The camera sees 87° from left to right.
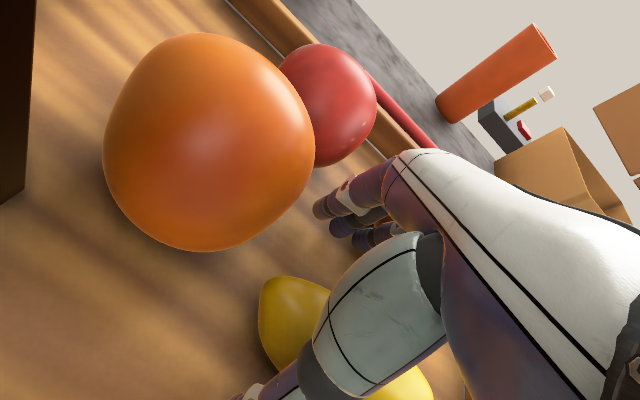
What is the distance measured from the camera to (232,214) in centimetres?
12.3

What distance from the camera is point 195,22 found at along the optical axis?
9.32 inches

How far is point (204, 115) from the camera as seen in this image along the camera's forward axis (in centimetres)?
11.3

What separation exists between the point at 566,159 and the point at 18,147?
0.586 meters

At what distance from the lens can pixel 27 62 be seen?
0.084 m

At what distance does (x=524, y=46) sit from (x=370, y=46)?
0.675ft

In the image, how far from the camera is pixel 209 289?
0.162 meters

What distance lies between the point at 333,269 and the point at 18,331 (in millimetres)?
152

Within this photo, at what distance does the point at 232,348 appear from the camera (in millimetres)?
156

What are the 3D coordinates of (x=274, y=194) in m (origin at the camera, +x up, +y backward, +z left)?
(0.002, -0.129, 0.017)

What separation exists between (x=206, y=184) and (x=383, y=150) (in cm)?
22.1

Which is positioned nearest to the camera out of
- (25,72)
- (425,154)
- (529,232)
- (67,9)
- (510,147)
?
(529,232)

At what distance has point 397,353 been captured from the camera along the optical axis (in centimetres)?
8.1

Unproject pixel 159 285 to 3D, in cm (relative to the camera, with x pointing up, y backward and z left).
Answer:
(-3.8, -14.9, 7.1)

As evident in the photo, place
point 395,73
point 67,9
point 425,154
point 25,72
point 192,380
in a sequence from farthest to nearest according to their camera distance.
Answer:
point 395,73 > point 67,9 > point 192,380 > point 425,154 > point 25,72

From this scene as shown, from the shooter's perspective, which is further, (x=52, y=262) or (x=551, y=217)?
(x=52, y=262)

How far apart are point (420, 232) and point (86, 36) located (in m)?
0.200

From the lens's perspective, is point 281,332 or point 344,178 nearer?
point 281,332

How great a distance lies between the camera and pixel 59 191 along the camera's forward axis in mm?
140

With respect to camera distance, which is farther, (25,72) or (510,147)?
(510,147)

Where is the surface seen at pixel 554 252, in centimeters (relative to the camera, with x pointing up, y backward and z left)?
(-0.9, -5.7, -4.0)

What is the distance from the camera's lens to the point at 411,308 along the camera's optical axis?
0.255 feet

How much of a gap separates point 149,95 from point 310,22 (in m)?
0.342
